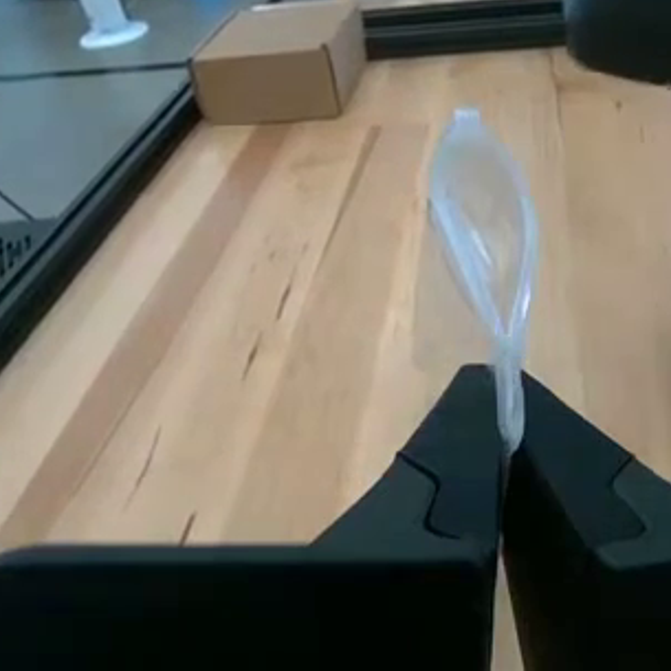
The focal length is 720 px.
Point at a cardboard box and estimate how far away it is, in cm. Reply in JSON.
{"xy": [276, 67], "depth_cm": 49.8}
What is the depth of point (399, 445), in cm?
27.8
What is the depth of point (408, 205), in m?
0.412
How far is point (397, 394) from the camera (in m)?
0.299
